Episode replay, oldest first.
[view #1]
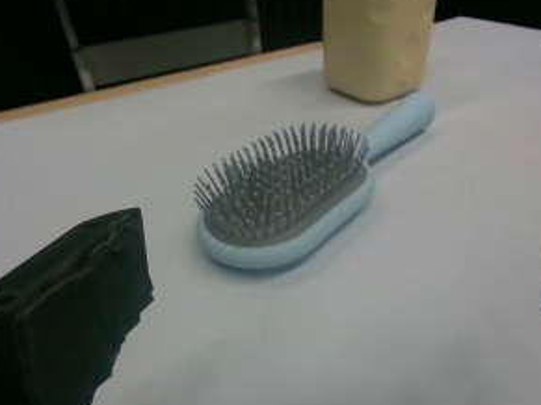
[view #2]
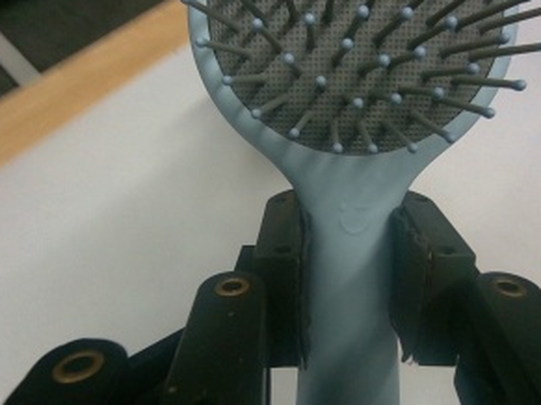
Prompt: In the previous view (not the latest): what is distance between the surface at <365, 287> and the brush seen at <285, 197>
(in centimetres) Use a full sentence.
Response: The direct distance between the surface at <365, 287> and the brush seen at <285, 197> works out to 6.1 centimetres.

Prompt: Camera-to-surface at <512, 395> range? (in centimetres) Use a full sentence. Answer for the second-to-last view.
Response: The camera's distance to the surface at <512, 395> comes out to 14.6 centimetres.

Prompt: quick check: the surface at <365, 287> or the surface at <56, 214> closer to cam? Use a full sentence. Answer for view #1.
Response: Between the surface at <365, 287> and the surface at <56, 214>, the one closer to the camera is the surface at <365, 287>.

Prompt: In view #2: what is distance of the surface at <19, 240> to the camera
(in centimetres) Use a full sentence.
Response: Relative to the camera, the surface at <19, 240> sits at a depth of 30.4 centimetres.

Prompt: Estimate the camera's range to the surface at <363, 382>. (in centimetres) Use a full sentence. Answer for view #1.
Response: The surface at <363, 382> is at a depth of 15.7 centimetres.

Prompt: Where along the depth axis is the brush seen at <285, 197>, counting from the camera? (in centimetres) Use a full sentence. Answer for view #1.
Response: The brush seen at <285, 197> sits 21.3 centimetres from the camera.

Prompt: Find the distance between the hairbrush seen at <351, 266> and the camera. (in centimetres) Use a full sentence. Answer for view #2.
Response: The range from the camera to the hairbrush seen at <351, 266> is 8.8 centimetres.

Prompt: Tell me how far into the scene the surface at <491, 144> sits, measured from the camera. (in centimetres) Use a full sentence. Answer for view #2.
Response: The estimated depth of the surface at <491, 144> from the camera is 30.2 centimetres.

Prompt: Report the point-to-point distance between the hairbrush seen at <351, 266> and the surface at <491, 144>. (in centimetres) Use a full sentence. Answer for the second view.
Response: The actual distance between the hairbrush seen at <351, 266> and the surface at <491, 144> is close to 27.2 centimetres.

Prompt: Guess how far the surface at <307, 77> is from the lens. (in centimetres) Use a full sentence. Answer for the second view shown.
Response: The camera sees the surface at <307, 77> at a depth of 7.9 centimetres.

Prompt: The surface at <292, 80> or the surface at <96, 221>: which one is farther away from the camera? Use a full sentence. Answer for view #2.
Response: Given the surface at <292, 80> and the surface at <96, 221>, the farther one from the lens is the surface at <96, 221>.

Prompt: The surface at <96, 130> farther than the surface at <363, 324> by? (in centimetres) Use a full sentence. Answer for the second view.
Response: How much farther the surface at <96, 130> is than the surface at <363, 324> from the camera: 26.2 centimetres.

